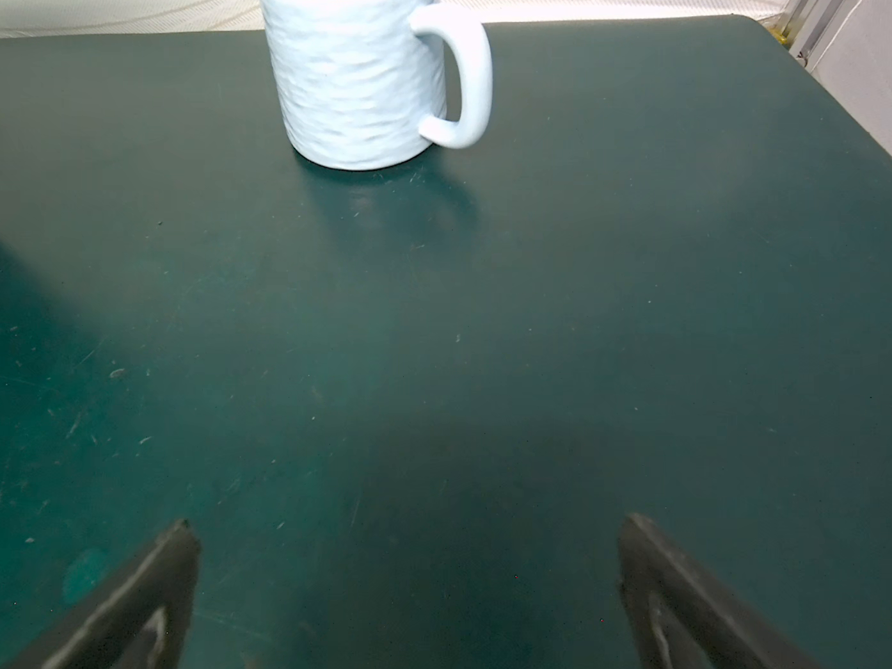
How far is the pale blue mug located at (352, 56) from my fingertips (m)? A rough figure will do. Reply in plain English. 0.21 m.
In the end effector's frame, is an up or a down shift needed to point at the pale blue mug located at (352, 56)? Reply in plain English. Shift up.
